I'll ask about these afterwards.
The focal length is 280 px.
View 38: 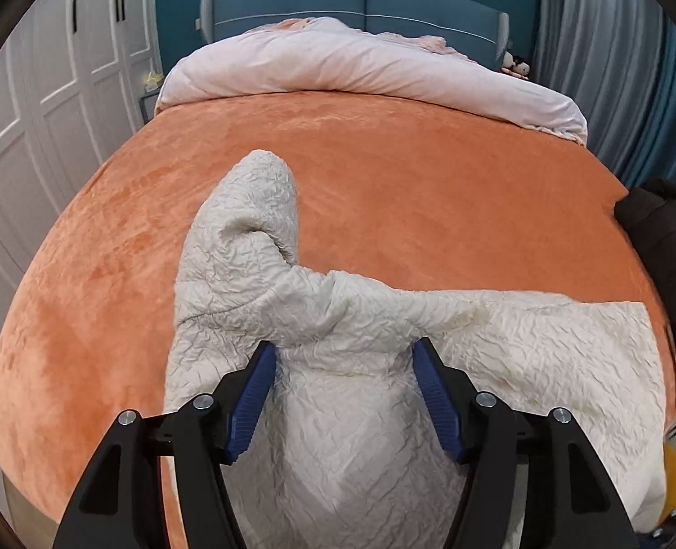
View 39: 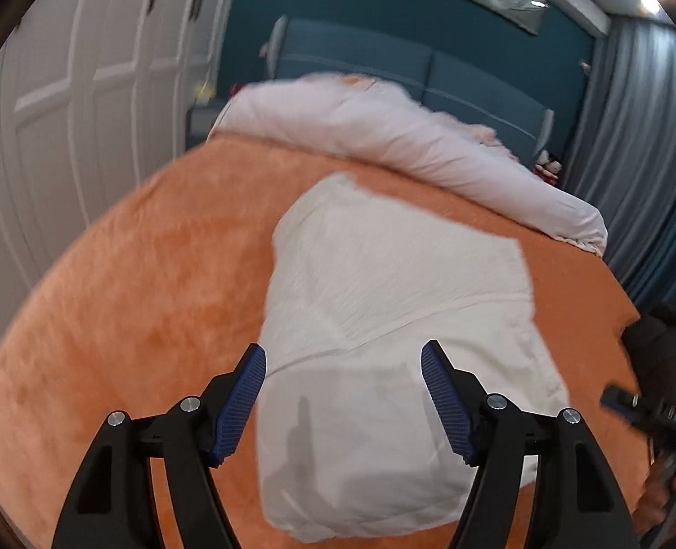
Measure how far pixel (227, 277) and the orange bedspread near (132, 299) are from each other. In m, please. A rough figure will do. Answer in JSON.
{"value_m": 0.14}
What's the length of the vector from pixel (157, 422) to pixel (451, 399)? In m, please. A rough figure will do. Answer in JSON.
{"value_m": 0.09}
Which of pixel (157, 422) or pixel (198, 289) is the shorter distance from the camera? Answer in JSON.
{"value": "pixel (157, 422)"}
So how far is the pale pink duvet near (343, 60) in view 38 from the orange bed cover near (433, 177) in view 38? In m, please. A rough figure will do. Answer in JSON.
{"value_m": 0.56}
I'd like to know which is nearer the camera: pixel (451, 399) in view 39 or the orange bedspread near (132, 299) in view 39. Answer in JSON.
{"value": "pixel (451, 399) in view 39"}
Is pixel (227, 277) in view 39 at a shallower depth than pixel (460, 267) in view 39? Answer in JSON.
{"value": false}
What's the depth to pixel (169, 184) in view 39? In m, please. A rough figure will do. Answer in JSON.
{"value_m": 0.51}
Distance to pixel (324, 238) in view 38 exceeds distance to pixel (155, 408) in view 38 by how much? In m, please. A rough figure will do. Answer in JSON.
{"value_m": 0.13}
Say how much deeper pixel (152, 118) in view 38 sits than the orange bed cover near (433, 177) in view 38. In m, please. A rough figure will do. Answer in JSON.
{"value_m": 0.88}
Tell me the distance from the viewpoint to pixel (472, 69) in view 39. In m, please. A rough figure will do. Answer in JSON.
{"value_m": 1.24}
